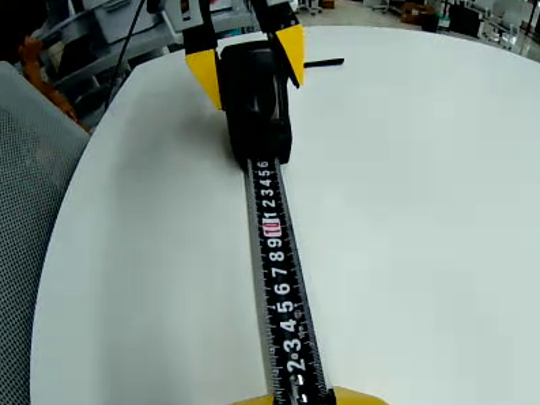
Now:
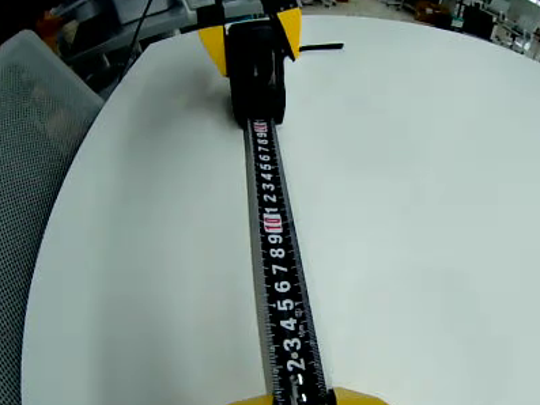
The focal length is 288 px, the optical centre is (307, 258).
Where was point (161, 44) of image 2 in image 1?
[149, 64]
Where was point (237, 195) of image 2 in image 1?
[245, 244]
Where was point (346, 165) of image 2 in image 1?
[360, 201]
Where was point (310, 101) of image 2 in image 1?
[313, 125]
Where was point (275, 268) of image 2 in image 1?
moved
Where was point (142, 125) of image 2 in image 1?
[132, 160]
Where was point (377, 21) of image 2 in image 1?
[367, 28]
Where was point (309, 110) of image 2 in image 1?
[313, 137]
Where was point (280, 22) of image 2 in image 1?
[280, 42]
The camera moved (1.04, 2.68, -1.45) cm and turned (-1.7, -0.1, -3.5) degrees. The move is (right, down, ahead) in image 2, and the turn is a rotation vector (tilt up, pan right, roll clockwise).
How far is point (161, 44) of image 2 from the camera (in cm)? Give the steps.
Same point in image 1: (149, 64)
Lens distortion: too large to triangulate
Depth by eye ≈ 39.2 cm
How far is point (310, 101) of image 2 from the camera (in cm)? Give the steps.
Same point in image 1: (313, 125)
Lens distortion: too large to triangulate
Depth by eye ≈ 24.7 cm
